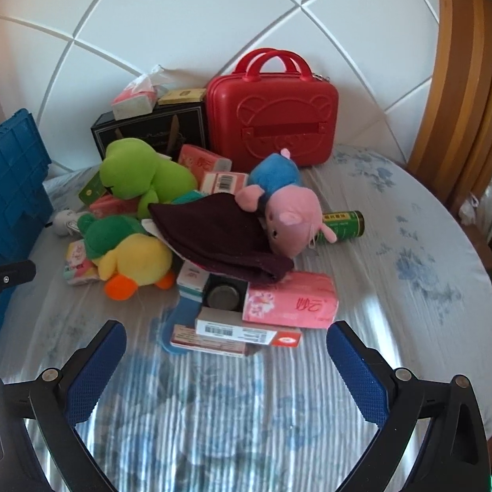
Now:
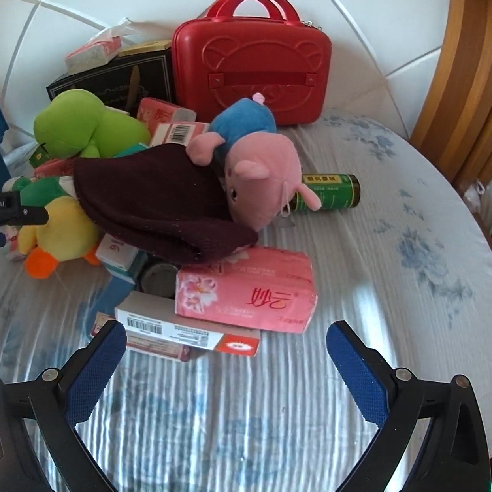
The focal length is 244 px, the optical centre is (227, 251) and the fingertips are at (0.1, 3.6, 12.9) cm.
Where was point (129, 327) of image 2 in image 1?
[205, 333]
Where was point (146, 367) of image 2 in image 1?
[215, 363]
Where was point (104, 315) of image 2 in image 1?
[181, 326]
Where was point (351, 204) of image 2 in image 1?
[358, 234]
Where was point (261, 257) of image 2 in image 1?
[300, 278]
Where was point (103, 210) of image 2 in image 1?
[192, 247]
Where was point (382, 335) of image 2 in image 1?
[385, 331]
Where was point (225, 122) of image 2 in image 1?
[263, 176]
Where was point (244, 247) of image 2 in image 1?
[288, 272]
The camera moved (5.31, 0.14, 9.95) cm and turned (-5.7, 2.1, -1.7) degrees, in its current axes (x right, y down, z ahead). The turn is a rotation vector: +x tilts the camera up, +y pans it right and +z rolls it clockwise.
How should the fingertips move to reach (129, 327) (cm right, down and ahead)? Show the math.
Same point in image 1: (205, 333)
Lens distortion: too large to triangulate
Depth ≈ 21.6 cm
Right of the camera ≈ -9.5 cm
Down from the camera ≈ 7.4 cm
From the fingertips = (right, down, depth) - fingertips = (-9.5, 7.4, 21.6) - (0.1, 3.6, 12.9) = (-9.6, 3.8, 8.7) cm
Between the fingers? no
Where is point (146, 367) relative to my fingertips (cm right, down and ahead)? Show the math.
Same point in image 1: (215, 363)
Lens distortion: too large to triangulate
Depth ≈ 22.7 cm
Right of the camera ≈ -8.5 cm
Down from the camera ≈ 12.3 cm
From the fingertips = (right, down, depth) - fingertips = (-8.5, 12.3, 22.7) - (0.1, 3.6, 12.9) = (-8.6, 8.7, 9.8) cm
Between the fingers? no
